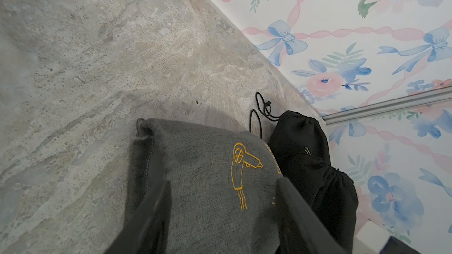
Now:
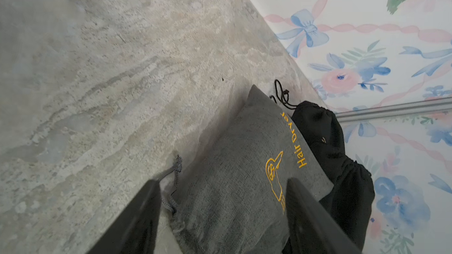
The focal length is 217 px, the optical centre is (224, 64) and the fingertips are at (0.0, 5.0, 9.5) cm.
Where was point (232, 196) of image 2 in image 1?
[201, 228]
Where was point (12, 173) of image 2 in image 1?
out of view
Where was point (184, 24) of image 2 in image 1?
[151, 53]
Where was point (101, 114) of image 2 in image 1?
[59, 162]
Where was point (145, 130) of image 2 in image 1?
[110, 170]
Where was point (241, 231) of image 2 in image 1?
out of view
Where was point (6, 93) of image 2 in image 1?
out of view
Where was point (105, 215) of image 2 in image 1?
out of view
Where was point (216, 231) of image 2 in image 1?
out of view
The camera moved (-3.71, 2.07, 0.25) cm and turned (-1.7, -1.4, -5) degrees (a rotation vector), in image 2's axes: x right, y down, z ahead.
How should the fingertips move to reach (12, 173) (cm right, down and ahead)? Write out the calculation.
In image 1: out of view, so can't triangulate
Depth ≈ 14.2 cm
Right of the camera ≈ -13.9 cm
Down from the camera ≈ 6.7 cm
Offset = (right, down, depth) - fingertips = (-13.9, 6.7, 14.2) - (0.0, 5.0, 9.5) = (-13.9, 1.7, 4.7) cm
If I closed now, would that point be between the fingertips? no
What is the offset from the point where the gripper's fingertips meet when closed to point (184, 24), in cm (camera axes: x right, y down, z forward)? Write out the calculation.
In image 1: (151, 53)
Lens distortion: small
Corrected for the turn = (151, 53) rotated by (1.7, 1.4, 5) degrees = (158, 41)
Parallax in x = 158 - 184 = -26 px
Pixels from centre = 158 - 224 = -66 px
Depth = (focal length × move right - pixels from centre × move ahead) / parallax = (217 × (-3.71) - (-66) × 0.25) / (-26) = (-805.07 - (-16.5)) / (-26) = -788.57 / (-26) = 30.3 cm
Right of the camera ≈ -5.6 cm
Down from the camera ≈ -5.2 cm
Offset = (right, down, depth) - fingertips = (-5.6, -5.2, 30.3) - (0.0, 5.0, 9.5) = (-5.6, -10.2, 20.8) cm
If I closed now, would that point be between the fingertips? no
